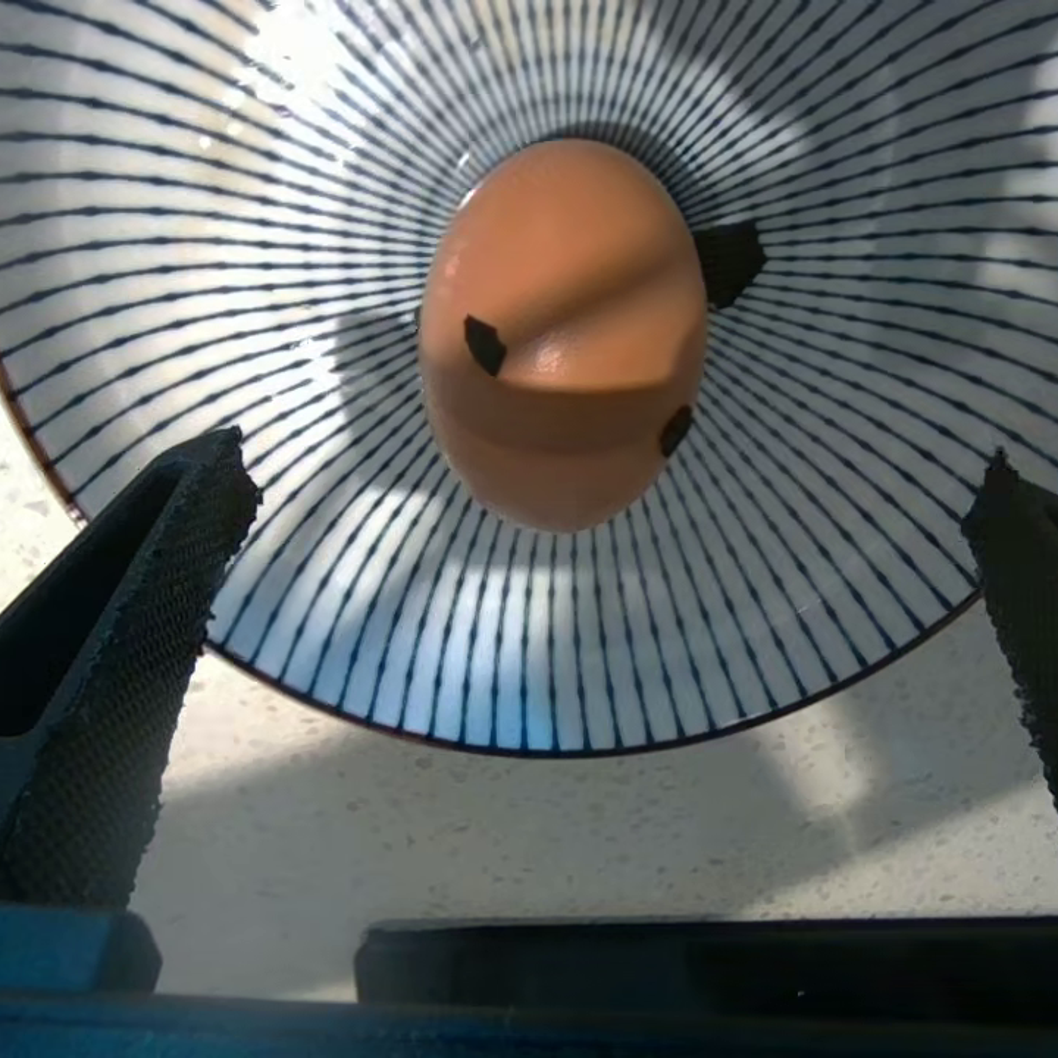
[INFO] camera range to the tan egg: 128 millimetres
[INFO] width across the tan egg: 41 millimetres
